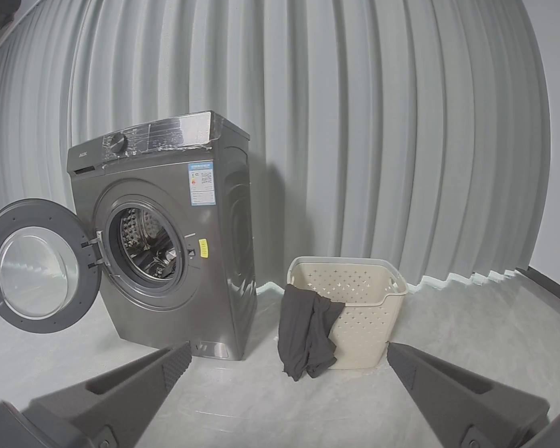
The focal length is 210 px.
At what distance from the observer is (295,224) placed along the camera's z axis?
1119 mm

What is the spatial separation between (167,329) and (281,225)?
733 mm

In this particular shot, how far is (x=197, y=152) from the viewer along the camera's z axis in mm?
505

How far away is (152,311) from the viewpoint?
665 millimetres

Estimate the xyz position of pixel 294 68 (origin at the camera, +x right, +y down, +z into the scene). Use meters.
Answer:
(0.067, -0.772, 0.902)

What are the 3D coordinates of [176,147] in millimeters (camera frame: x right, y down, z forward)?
(-269, -202, 497)

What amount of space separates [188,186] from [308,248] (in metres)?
0.818

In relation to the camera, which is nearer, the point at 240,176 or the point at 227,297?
the point at 227,297

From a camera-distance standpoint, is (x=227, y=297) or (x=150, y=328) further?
(x=150, y=328)

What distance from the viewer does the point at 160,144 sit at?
0.499 m

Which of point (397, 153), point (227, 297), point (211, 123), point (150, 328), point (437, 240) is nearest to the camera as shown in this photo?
point (211, 123)

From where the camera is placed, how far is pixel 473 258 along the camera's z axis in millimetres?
1087

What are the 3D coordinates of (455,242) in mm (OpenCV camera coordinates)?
(1107, 99, 1064)

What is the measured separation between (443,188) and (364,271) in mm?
780

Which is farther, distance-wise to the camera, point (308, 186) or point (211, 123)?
point (308, 186)

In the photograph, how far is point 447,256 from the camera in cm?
110.1

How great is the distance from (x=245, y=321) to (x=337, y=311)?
414 mm

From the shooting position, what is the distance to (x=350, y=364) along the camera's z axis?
639 mm

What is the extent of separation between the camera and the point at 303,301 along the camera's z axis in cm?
57.5

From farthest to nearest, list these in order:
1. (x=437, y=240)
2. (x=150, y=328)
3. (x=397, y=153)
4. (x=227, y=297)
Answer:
(x=437, y=240) → (x=397, y=153) → (x=150, y=328) → (x=227, y=297)

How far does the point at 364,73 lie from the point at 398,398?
4.581 feet

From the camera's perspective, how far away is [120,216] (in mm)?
629

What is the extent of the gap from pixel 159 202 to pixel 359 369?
90.0cm
